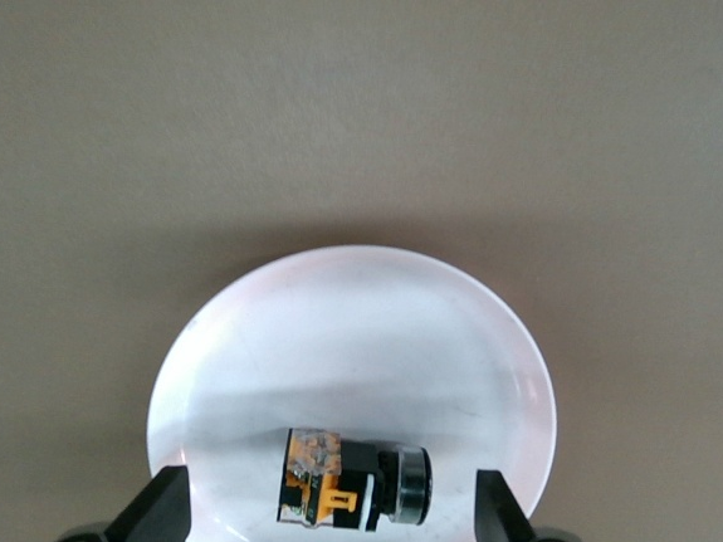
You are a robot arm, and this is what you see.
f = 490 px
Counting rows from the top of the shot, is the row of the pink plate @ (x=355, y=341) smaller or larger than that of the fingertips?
The row number is smaller for the pink plate @ (x=355, y=341).
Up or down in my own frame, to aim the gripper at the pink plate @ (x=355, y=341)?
The gripper should go up.
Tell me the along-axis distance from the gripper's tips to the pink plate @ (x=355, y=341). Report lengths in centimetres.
I'd say 6.7 cm.
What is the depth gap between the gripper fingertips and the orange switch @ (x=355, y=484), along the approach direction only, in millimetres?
About 41 mm along the axis.
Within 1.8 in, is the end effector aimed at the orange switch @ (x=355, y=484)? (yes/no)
Yes
